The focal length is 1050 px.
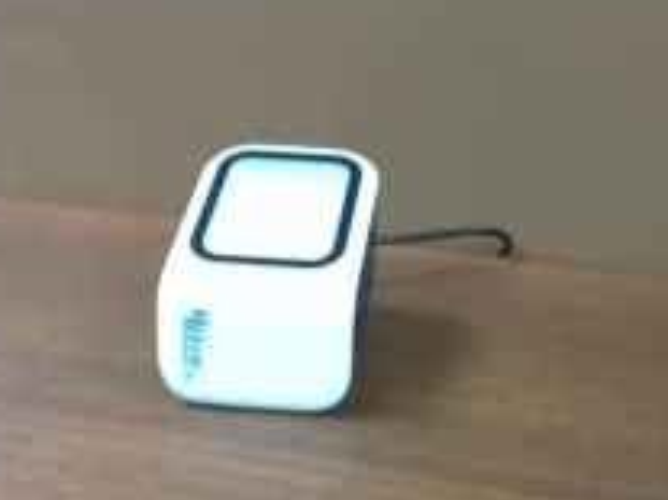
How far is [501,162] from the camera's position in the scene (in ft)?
2.040

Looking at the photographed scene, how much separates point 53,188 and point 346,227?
309mm

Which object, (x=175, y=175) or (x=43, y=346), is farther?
(x=175, y=175)

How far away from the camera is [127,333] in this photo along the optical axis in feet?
1.826

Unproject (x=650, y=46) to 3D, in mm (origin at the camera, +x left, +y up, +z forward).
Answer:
(-176, 112, 566)

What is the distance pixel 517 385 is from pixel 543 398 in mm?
17

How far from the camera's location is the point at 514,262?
2.067 ft

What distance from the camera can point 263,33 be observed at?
2.101 feet

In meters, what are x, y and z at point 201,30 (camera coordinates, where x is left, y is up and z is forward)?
(0.078, 0.133, 0.655)

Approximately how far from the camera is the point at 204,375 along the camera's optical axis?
1.586 ft

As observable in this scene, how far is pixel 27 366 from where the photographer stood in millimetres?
530

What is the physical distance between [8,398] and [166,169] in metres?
0.237

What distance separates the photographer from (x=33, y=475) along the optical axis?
44.4cm

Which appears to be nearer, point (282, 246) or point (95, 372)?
point (282, 246)

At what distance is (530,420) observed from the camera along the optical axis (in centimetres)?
47.2

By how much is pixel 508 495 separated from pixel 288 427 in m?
0.106

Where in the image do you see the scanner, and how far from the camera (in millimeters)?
(272,285), 471 millimeters

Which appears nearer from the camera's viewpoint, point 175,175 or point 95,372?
point 95,372

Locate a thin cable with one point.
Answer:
[446,233]
